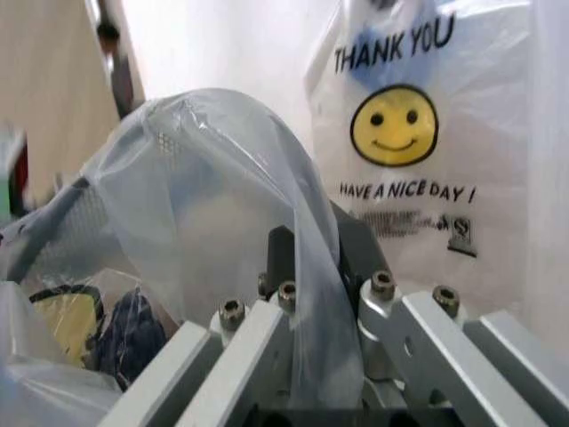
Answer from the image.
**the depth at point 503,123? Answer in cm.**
31 centimeters

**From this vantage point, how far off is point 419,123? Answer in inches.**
15 inches

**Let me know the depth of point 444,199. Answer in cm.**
38 centimeters

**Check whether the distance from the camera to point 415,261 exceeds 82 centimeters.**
nope

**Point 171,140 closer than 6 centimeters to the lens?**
nope

